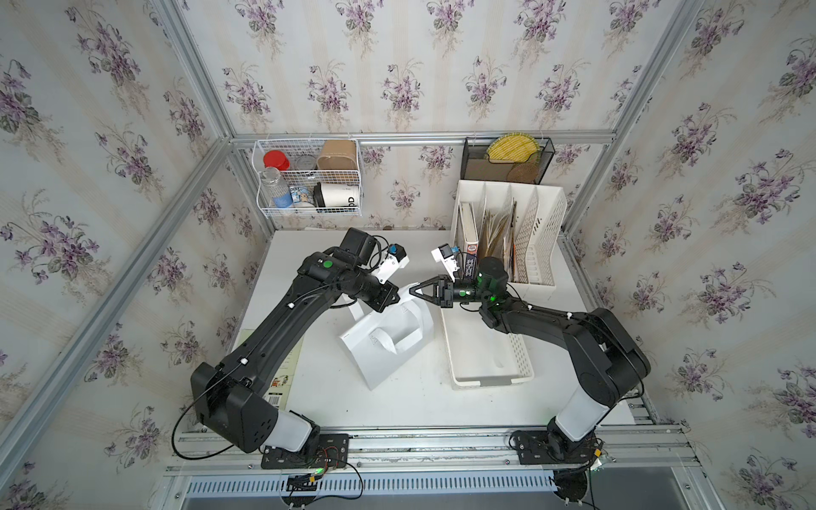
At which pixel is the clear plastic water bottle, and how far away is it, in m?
(278, 189), 0.932 m
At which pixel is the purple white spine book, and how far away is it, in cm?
(468, 220), 90.8 cm
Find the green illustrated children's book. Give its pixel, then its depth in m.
(281, 378), 0.856 m
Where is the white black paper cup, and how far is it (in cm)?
(324, 195), 92.8 cm
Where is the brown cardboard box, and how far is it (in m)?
(335, 154), 0.888 m
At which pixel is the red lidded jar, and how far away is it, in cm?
(273, 158), 93.2 cm
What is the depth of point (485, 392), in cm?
83.8
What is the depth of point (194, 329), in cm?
82.9
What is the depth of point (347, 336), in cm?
67.7
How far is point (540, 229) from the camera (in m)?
1.101
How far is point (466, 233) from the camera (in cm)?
87.3
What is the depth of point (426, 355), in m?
0.904
